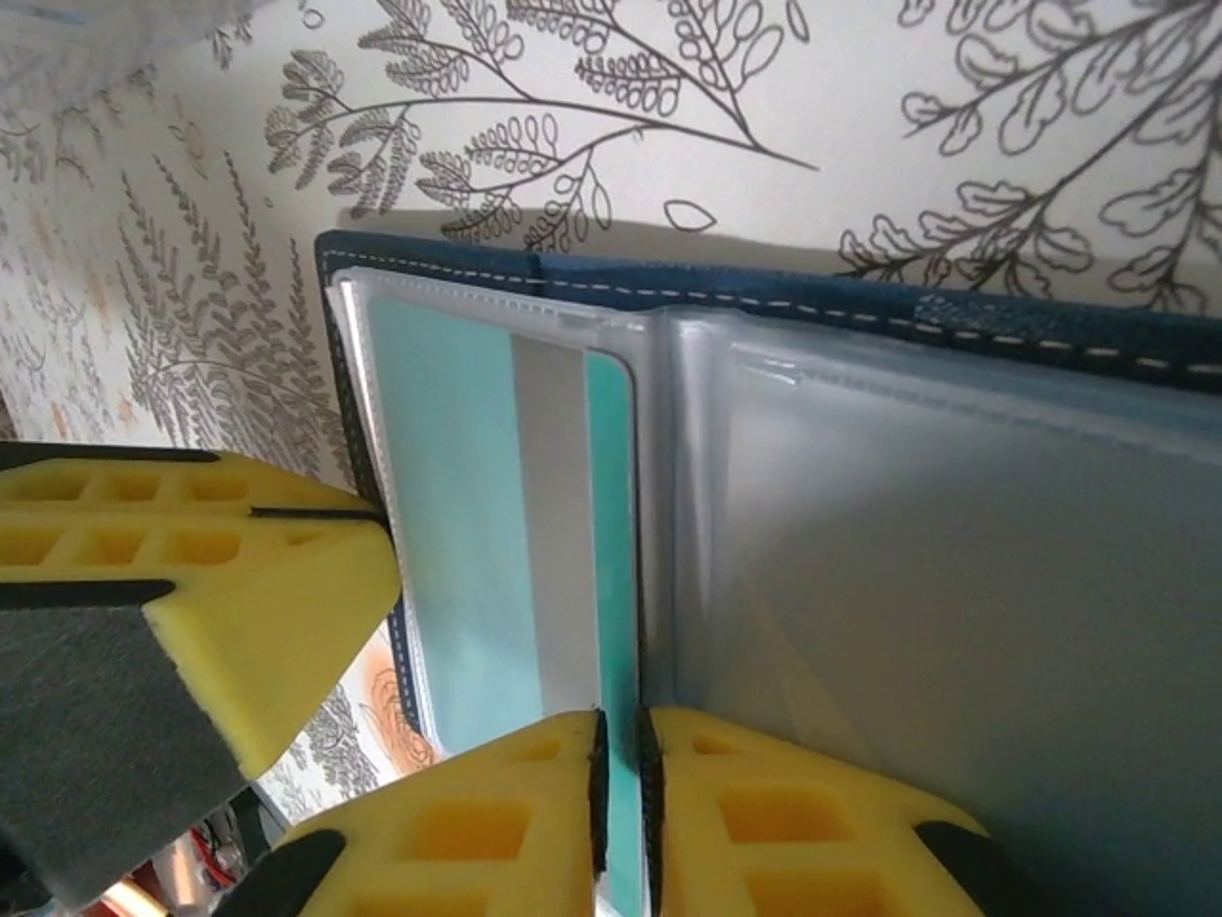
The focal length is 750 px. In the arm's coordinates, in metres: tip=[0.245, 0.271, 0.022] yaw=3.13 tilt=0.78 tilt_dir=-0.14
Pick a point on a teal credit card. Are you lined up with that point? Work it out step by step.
Teal credit card: pixel (506, 428)
Where the gripper would land if lowered vertically: (633, 736)
Offset right in the picture ≈ -0.022 m
Offset up in the picture ≈ 0.036 m
Picture right, in the arm's axes = (cos(yaw), sin(yaw)) = (cos(3.13), sin(3.13)) = (-1.000, 0.012)
Picture up, in the arm's axes = (-sin(yaw), cos(yaw)) = (-0.012, -1.000)
Move = offset right · picture right + offset up · picture up = -0.022 · (-1.000, 0.012) + 0.036 · (-0.012, -1.000) = (0.022, -0.036) m
Goal = tip + move = (0.245, 0.271) + (0.022, -0.036) = (0.267, 0.235) m
Distance to move = √(0.022² + (-0.036)²) = 0.042 m
Lined up (within 0.02 m)? 0.042 ≥ 0.02, so no
